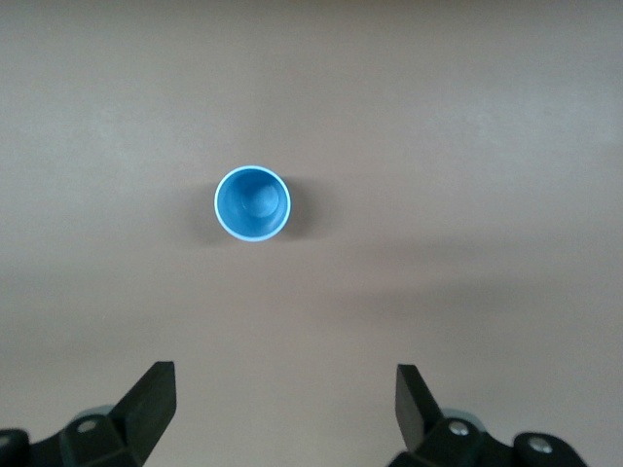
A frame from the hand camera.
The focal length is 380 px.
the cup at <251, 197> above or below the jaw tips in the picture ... above
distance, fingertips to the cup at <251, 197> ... 14.1 in
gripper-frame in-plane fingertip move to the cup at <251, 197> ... 2.7 in left, 2.8 in up
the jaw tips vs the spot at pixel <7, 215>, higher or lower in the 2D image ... lower
